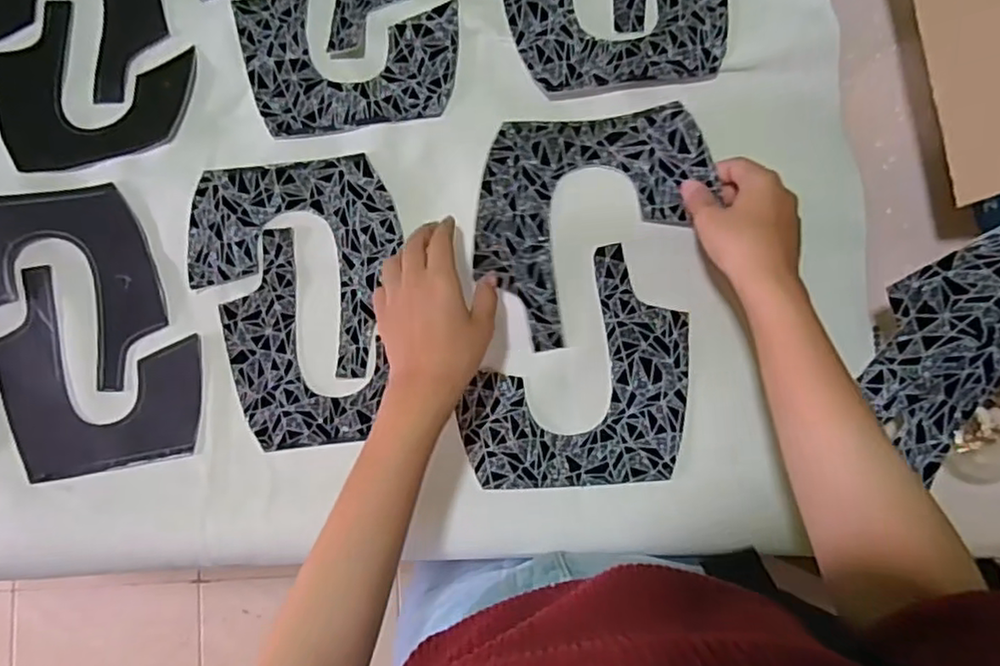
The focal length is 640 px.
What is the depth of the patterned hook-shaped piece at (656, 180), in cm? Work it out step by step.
Opposite edges: (556, 122), (556, 348)
Actual span ≈ 17.8 cm
Apparent span = 348 − 122 = 226 px
Distance from the camera = focal length × actual span ÷ apparent span = 640 × 17.8 ÷ 226 = 50.4 cm
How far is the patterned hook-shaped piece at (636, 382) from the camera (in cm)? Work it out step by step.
Opposite edges: (612, 244), (610, 486)
Actual span ≈ 19.3 cm
Apparent span = √((612 − 610)² + (486 − 244)²) = 242 px
Distance from the camera = focal length × actual span ÷ apparent span = 640 × 19.3 ÷ 242 = 51.0 cm
